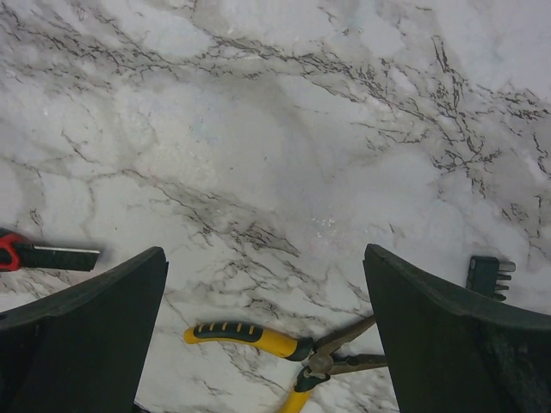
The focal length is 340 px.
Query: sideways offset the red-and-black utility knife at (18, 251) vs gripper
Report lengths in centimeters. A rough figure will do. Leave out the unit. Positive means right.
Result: -19
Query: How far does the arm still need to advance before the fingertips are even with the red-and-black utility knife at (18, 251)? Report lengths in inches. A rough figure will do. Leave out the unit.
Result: 2
